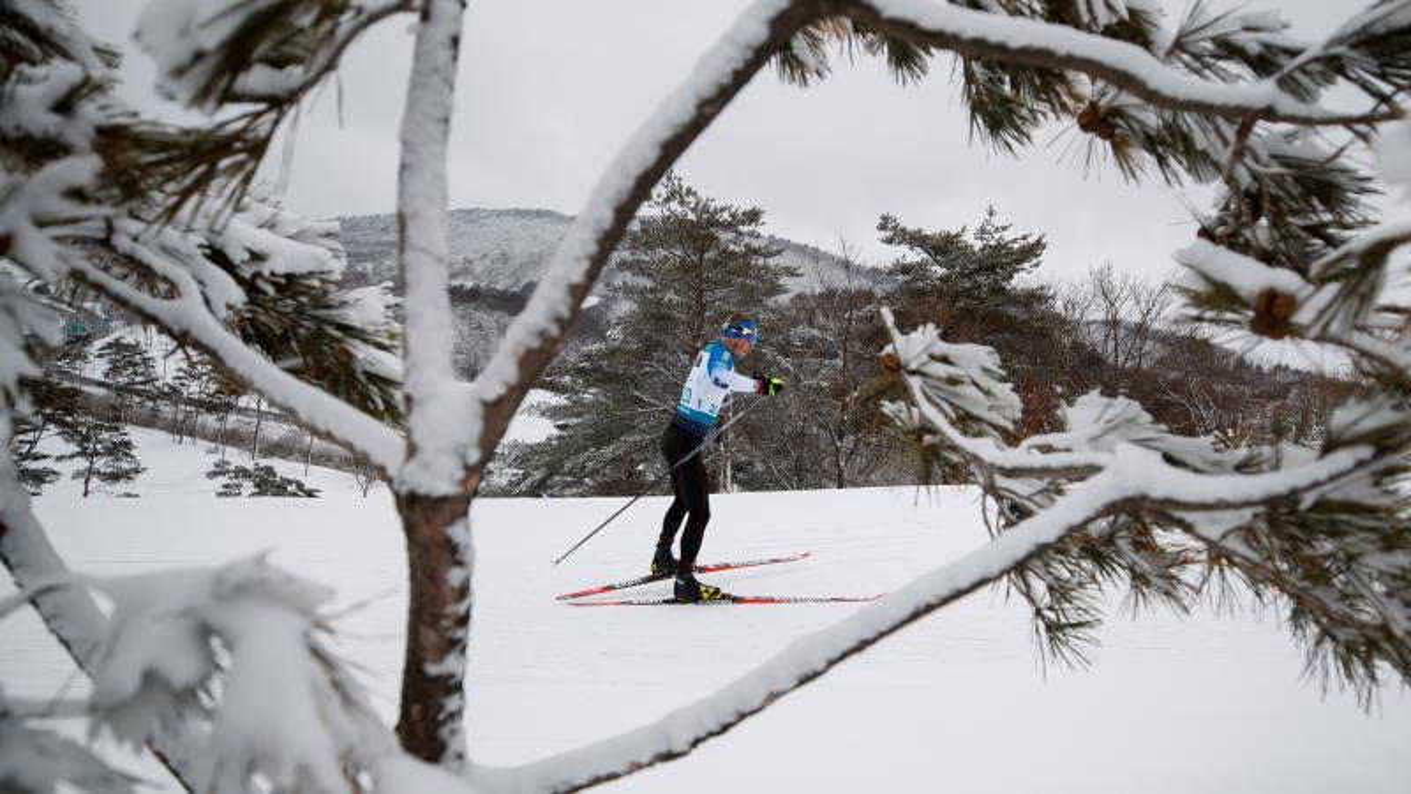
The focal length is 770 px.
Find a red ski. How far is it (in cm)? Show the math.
Position in the image: (738, 600)
Endpoints: (568, 604), (882, 593)
Apparent size = √((882 - 568)² + (604 - 593)²) = 314 px
True size ≈ 183.6 cm
Distance from the camera = focal length · true size / apparent size = 770 · 183.6 / 314 = 450.2 cm
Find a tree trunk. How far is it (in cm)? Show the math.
Position in the image: (436, 623)
Endpoints: (433, 761), (440, 496)
Apparent size = √((440 - 433)² + (761 - 496)²) = 265 px
True size ≈ 51.4 cm
Distance from the camera = focal length · true size / apparent size = 770 · 51.4 / 265 = 149.4 cm
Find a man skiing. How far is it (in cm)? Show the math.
Position in the image: (690, 452)
Endpoints: (676, 597), (732, 314)
Apparent size = √((732 - 676)² + (597 - 314)²) = 288 px
True size ≈ 171.4 cm
Distance from the camera = focal length · true size / apparent size = 770 · 171.4 / 288 = 458.3 cm
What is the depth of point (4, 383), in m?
1.37
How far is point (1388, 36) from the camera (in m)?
1.47
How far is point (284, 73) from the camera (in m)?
1.45
